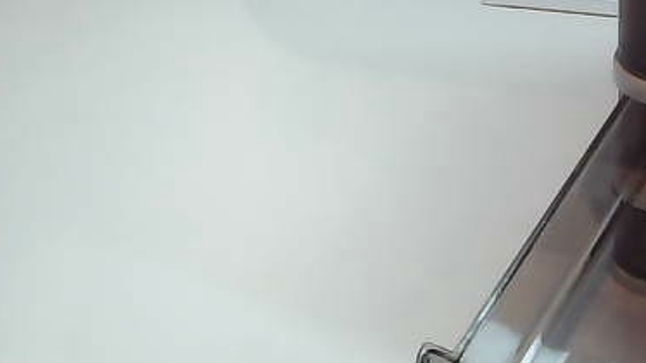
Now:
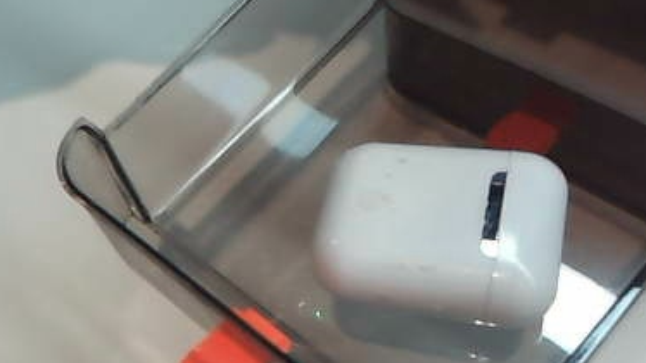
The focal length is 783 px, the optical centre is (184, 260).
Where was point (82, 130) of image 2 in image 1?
[430, 353]
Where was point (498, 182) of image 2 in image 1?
out of view
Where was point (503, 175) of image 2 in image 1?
out of view
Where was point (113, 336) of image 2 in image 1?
out of view
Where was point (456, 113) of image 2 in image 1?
out of view
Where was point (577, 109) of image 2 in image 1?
out of view
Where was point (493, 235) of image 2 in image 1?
out of view
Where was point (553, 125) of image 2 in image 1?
out of view
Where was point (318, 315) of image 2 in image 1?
out of view
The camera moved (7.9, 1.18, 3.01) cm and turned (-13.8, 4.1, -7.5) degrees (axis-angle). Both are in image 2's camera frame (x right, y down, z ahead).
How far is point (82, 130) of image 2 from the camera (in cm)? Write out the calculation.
Match in image 1: (430, 353)
Lens distortion: small
Without the rotation = (430, 353) rotated by (13.8, -4.1, 7.5) degrees = (367, 191)
Parallax in x = 367 - 82 = 285 px
Pixels from centre = 367 - 184 = 183 px
Depth = (focal length · move right - pixels from centre · move ahead) / parallax = (783 · 7.9 - 183 · 3.01) / 285 = (6185.7 - 550.83) / 285 = 5634.87 / 285 = 19.8 cm
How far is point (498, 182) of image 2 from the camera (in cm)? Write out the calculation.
Match in image 1: out of view, so can't triangulate
Depth by eye ≈ 18.0 cm
